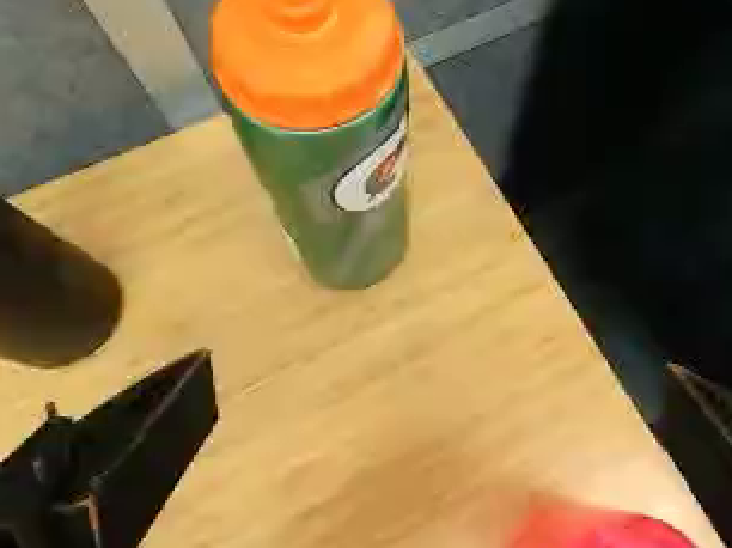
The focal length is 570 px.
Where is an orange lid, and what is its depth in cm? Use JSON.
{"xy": [305, 25], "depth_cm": 18.9}
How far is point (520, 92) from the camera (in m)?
0.675
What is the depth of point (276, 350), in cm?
35.6
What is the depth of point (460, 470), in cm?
33.3
